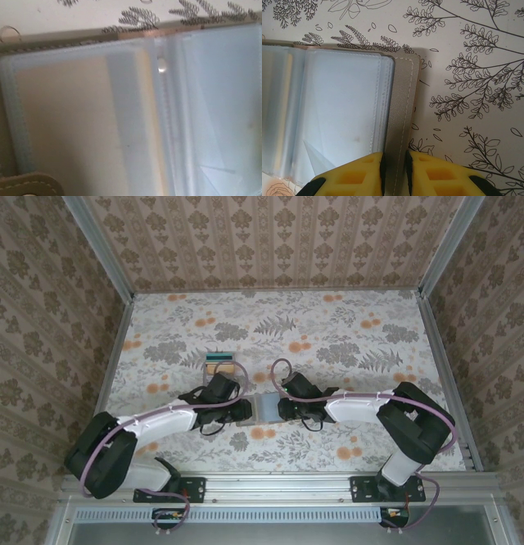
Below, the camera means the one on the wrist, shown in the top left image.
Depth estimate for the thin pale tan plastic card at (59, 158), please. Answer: roughly 9.7 centimetres
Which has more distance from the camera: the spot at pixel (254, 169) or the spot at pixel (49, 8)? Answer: the spot at pixel (254, 169)
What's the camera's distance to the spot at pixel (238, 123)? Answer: roughly 14.7 centimetres
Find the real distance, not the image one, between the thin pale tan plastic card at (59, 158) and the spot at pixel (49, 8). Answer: roughly 5.6 centimetres
